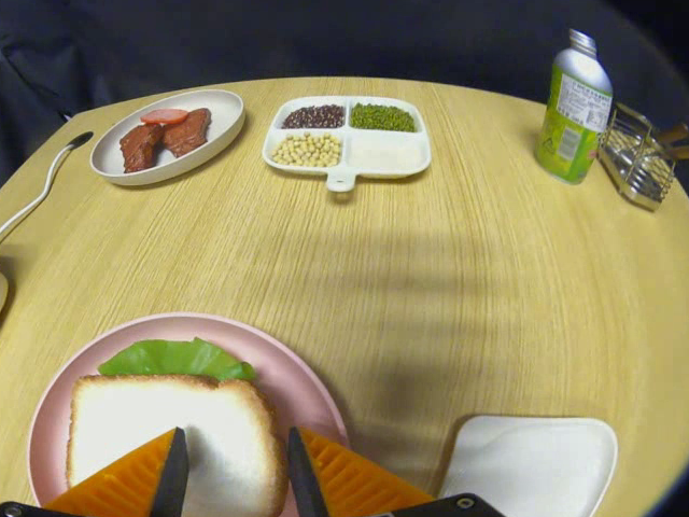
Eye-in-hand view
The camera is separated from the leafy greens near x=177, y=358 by 0.182 m.
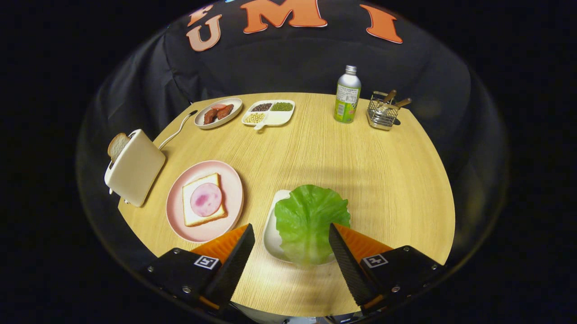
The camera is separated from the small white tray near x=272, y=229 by 0.230 m.
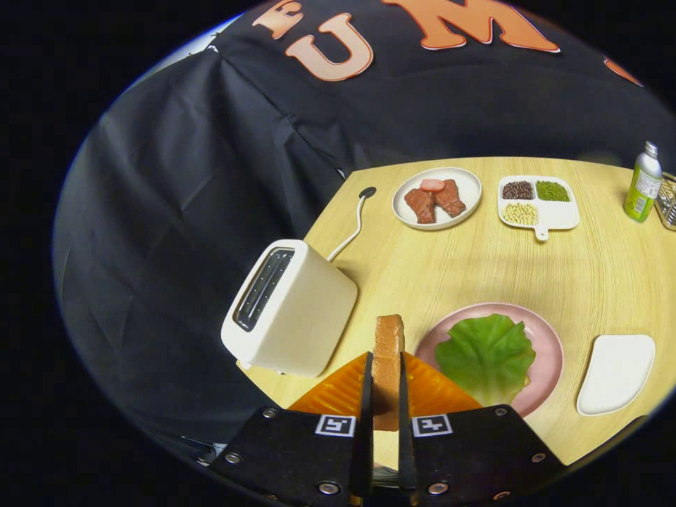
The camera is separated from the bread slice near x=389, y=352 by 0.128 m.
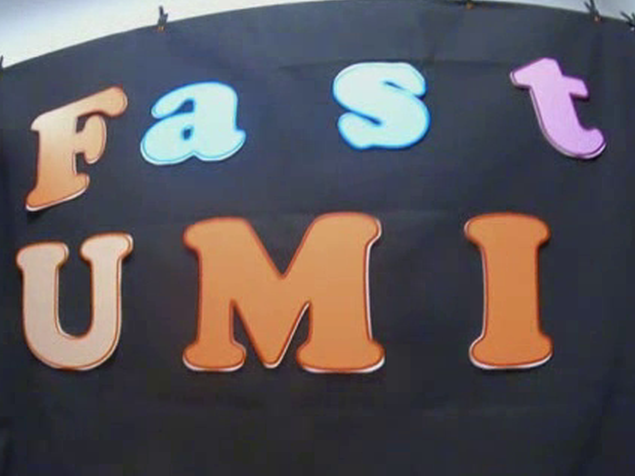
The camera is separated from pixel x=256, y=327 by 0.883 m.
